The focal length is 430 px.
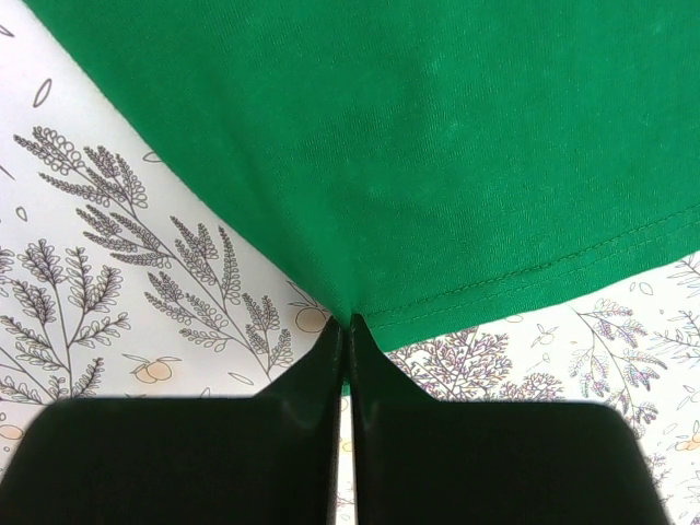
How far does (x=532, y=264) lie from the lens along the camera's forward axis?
0.15 metres

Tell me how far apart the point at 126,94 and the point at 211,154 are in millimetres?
24

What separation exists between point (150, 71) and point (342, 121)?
4.8cm

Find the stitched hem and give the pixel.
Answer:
(525, 278)

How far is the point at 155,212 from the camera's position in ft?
0.40

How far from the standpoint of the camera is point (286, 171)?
0.12 metres

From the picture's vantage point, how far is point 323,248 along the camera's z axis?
0.440ft

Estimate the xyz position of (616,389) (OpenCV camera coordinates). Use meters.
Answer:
(0.119, 0.055, 0.190)

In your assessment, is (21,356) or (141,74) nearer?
(141,74)

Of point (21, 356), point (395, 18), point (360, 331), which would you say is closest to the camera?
point (395, 18)

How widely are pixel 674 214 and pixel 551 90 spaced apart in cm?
6.6

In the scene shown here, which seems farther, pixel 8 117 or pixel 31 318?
pixel 31 318

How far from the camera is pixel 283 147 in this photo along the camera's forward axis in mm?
116

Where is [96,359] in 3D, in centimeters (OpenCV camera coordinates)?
(-9.0, 3.3, 15.1)

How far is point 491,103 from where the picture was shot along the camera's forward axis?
116mm

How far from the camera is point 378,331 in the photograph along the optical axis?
154 mm

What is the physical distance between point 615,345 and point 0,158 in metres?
0.22

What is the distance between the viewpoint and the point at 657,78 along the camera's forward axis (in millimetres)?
115
